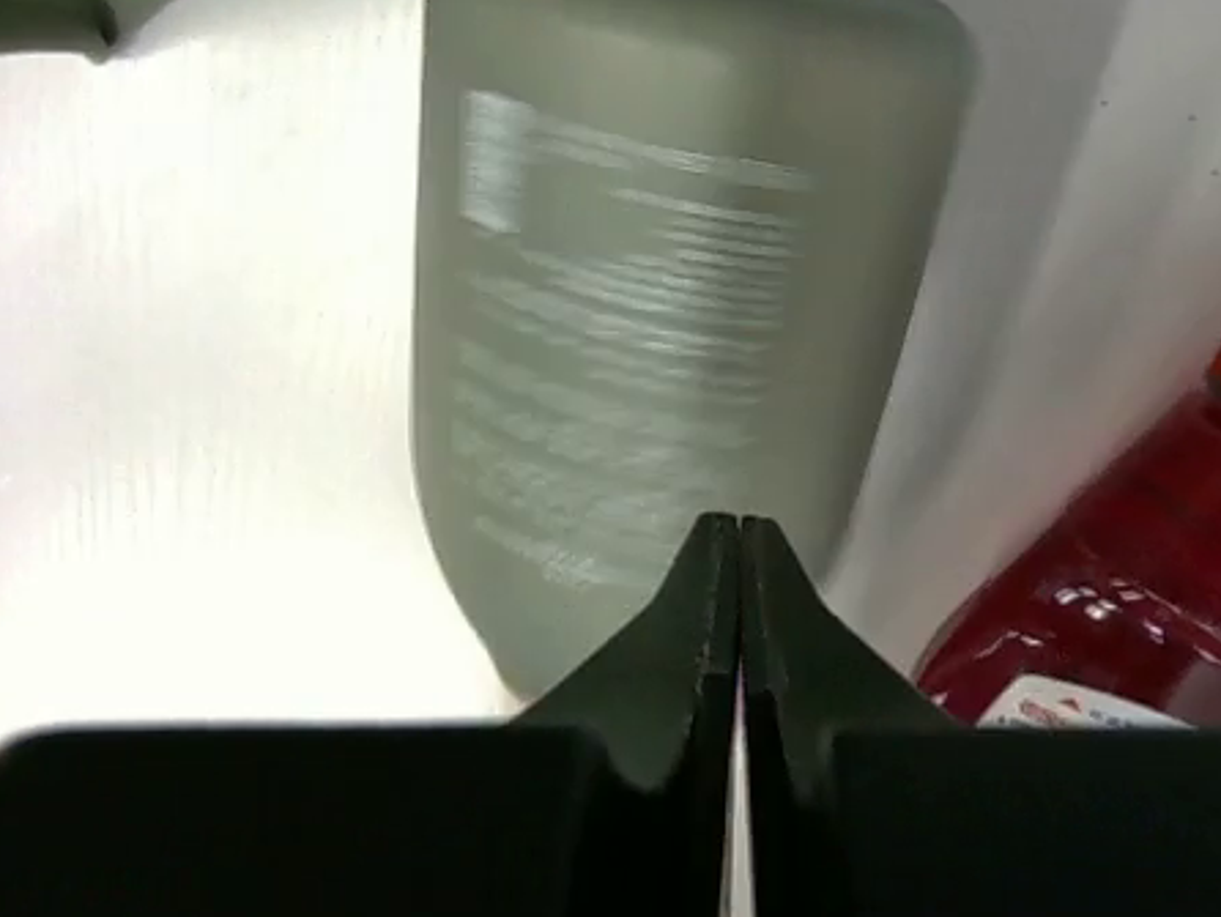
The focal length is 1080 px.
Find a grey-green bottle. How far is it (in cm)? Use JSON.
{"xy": [655, 247], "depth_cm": 16.3}
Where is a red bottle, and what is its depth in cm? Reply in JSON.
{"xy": [1203, 595], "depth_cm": 18.2}
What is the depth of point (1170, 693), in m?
0.19
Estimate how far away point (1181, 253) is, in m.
0.21
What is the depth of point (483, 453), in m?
0.19
